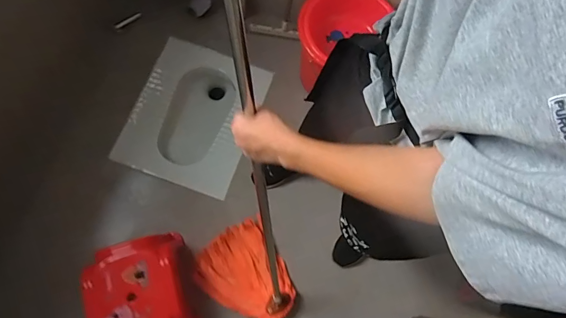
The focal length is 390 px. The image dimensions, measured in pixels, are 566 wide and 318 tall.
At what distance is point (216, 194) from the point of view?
148.0cm

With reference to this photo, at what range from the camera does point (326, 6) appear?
1.309m

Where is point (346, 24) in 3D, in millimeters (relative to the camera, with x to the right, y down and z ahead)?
(228, -481, 1370)

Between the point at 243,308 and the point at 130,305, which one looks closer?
the point at 130,305

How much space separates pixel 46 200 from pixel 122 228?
346 millimetres

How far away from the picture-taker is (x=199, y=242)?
147.5cm

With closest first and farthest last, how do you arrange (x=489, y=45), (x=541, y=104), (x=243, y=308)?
(x=541, y=104)
(x=489, y=45)
(x=243, y=308)

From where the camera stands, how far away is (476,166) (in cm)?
30.2

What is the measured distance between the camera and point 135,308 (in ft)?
3.693

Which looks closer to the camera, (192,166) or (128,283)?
(128,283)

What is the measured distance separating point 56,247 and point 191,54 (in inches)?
35.02

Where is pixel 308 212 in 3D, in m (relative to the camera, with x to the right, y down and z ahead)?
(0.099, 0.205, 1.487)

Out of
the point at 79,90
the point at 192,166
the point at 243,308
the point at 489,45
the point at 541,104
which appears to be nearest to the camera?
the point at 541,104

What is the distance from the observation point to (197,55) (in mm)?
1553

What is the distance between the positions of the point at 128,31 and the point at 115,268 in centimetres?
98.0

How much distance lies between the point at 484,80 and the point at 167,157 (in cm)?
133.5

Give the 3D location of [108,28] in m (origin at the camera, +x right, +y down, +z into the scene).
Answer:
(-0.704, -0.528, 1.576)

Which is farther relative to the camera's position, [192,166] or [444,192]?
[192,166]

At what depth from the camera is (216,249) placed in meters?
1.344

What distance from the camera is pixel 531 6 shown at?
213mm

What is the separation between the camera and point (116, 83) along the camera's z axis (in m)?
1.753

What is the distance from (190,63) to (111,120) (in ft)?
1.789

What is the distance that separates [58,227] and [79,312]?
0.319 m
